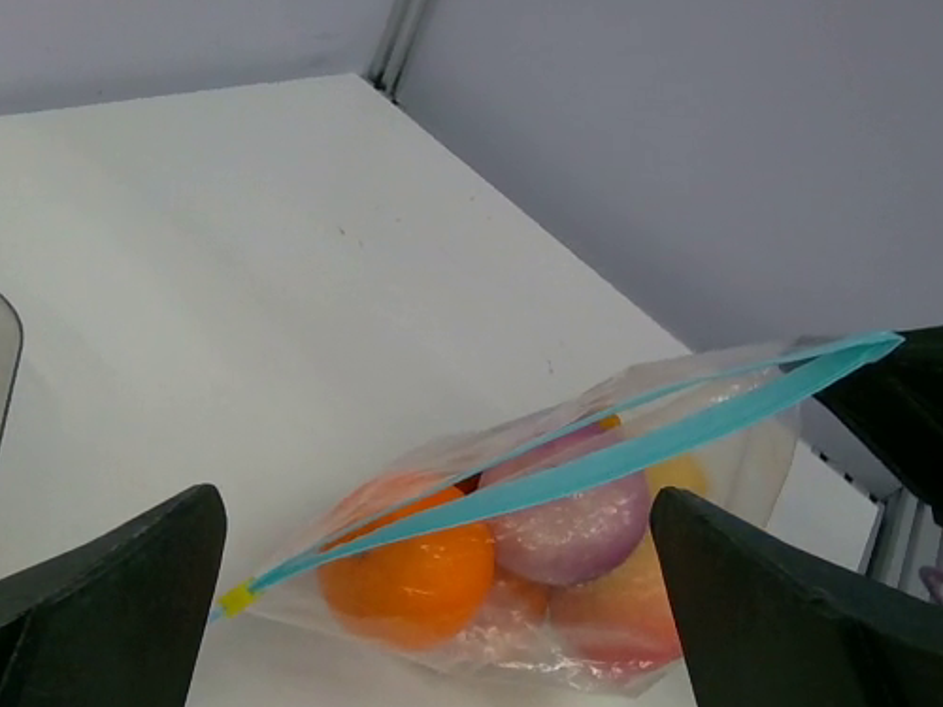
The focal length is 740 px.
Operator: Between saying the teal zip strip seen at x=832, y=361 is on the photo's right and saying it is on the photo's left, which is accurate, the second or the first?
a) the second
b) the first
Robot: b
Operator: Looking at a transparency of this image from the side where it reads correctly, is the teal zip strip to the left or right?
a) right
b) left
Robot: a
